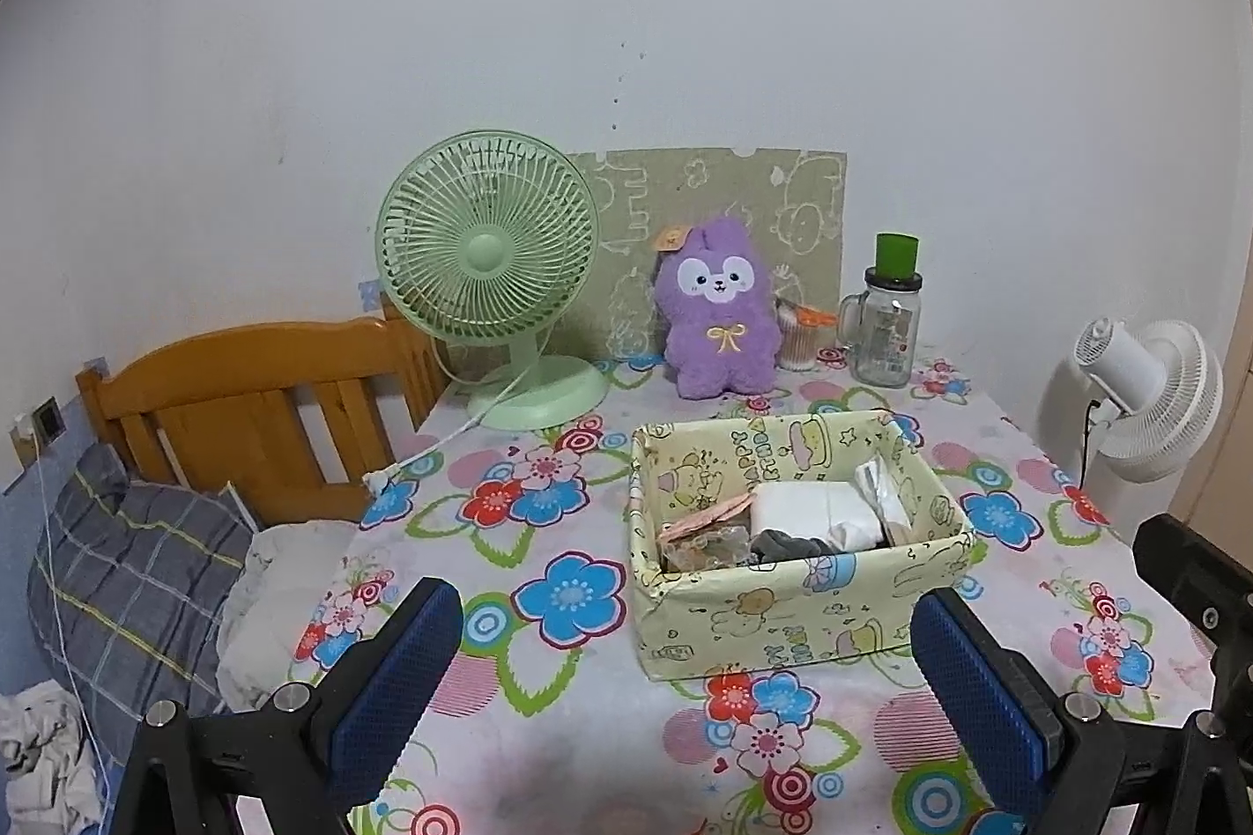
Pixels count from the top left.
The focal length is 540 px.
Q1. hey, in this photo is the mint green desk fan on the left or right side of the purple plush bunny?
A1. left

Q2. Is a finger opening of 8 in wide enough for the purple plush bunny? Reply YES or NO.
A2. YES

